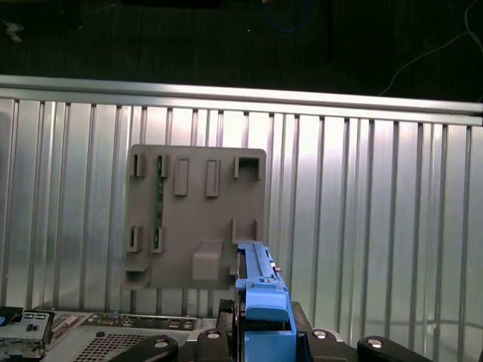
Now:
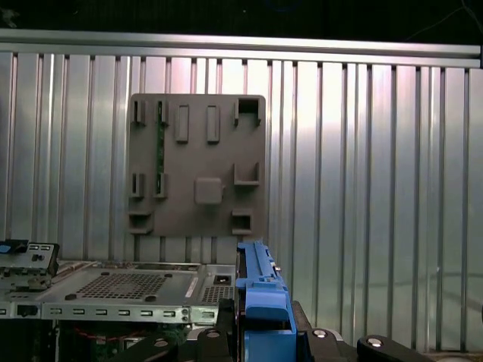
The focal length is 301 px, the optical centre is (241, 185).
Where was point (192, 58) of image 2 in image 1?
[193, 108]
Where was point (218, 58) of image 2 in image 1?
[219, 110]
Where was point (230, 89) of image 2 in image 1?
[231, 141]
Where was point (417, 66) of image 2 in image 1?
[419, 122]
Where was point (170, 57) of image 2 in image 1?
[171, 107]
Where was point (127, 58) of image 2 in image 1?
[128, 107]
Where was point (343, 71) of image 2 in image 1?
[345, 126]
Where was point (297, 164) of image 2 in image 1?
[296, 218]
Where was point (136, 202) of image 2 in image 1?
[133, 255]
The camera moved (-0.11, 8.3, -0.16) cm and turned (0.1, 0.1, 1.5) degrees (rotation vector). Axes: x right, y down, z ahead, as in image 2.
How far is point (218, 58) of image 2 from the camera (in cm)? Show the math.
In image 1: (219, 110)
Lens distortion: small
Corrected for the turn = (219, 110) rotated by (-0.1, -0.1, -1.5) degrees = (217, 111)
Parallax in y = 111 − 58 = 53 px
Pixels from centre = 111 − 185 = -74 px
Depth = (focal length × move down − pixels from centre × move ahead) / parallax = (301 × 8.3 − (-74) × (-0.16)) / 53 = (2498.3 − 11.84) / 53 = 2486.46 / 53 = 46.9 cm
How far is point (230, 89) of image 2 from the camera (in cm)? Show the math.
In image 1: (231, 141)
Lens distortion: small
Corrected for the turn = (231, 141) rotated by (-0.1, -0.1, -1.5) degrees = (229, 142)
Parallax in y = 142 − 89 = 53 px
Pixels from centre = 142 − 185 = -43 px
Depth = (focal length × move down − pixels from centre × move ahead) / parallax = (301 × 8.3 − (-43) × (-0.16)) / 53 = (2498.3 − 6.88) / 53 = 2491.42 / 53 = 47.0 cm
